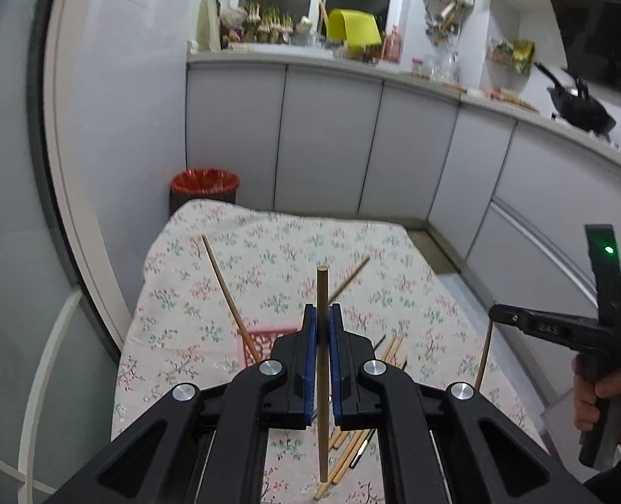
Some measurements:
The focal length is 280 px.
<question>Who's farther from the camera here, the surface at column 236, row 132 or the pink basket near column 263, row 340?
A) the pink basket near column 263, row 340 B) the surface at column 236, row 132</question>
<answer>B)</answer>
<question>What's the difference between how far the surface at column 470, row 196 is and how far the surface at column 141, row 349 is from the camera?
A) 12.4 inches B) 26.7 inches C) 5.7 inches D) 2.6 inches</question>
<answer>B)</answer>
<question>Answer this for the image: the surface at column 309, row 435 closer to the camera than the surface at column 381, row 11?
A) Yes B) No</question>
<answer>A)</answer>
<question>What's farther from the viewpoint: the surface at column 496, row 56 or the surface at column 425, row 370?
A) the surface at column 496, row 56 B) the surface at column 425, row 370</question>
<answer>A)</answer>
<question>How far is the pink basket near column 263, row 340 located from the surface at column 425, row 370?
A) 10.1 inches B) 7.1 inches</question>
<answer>A)</answer>
